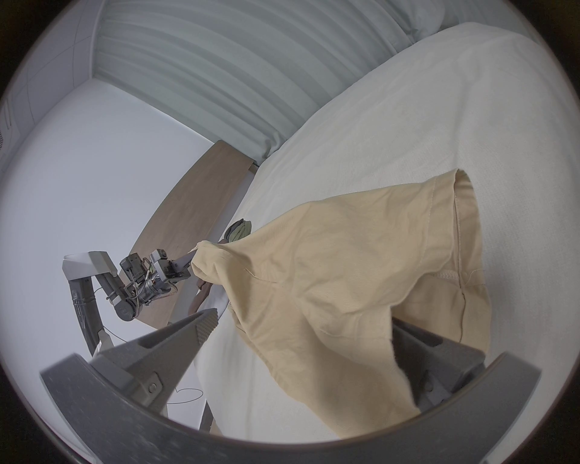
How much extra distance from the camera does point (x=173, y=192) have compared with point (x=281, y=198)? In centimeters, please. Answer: Along the optical axis, point (x=173, y=192) lies beyond point (x=281, y=198) by 44.9 cm.
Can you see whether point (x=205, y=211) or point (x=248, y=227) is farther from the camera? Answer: Between point (x=205, y=211) and point (x=248, y=227), the object deeper in the scene is point (x=205, y=211).
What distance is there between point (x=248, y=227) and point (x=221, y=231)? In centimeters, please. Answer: Measured point to point, point (x=248, y=227) and point (x=221, y=231) are 60.3 cm apart.
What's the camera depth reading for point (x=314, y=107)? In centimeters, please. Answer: The range from the camera to point (x=314, y=107) is 90.1 cm.
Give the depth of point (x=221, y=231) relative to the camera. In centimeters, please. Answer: Measured from the camera, point (x=221, y=231) is 108.4 cm away.
